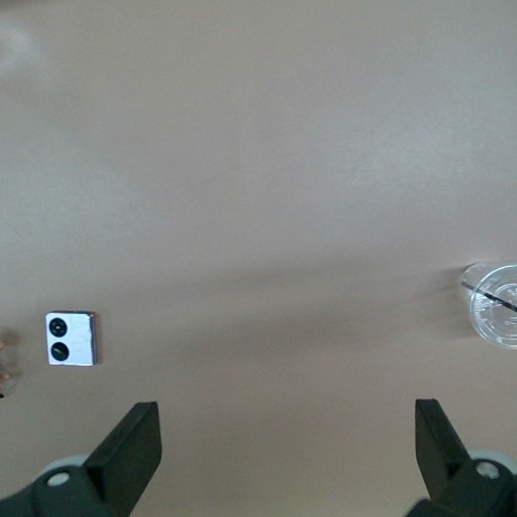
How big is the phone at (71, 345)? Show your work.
Physical size ≈ 9.1 cm
Opposite edges: (71, 311), (71, 366)
Apparent size = 366 - 311 = 55 px
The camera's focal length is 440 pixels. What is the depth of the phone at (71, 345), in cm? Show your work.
Depth = focal length · physical size / apparent size = 440 · 9.1 / 55 = 72.8 cm
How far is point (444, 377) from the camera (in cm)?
64.1
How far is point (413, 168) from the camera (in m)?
0.610
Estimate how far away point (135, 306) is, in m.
0.685
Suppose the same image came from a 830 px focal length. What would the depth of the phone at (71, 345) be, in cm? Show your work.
Depth = focal length · physical size / apparent size = 830 · 9.1 / 55 = 137.3 cm
